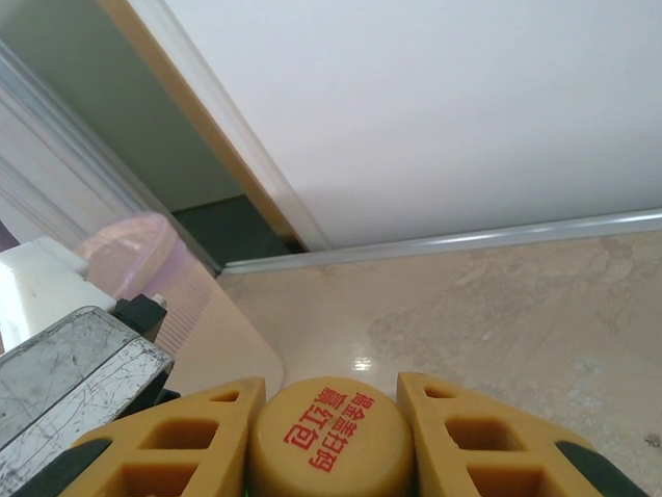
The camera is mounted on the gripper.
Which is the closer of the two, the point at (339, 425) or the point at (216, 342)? the point at (339, 425)
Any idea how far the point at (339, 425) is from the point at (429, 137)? around 618 millimeters
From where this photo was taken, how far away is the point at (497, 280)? around 576 millimeters
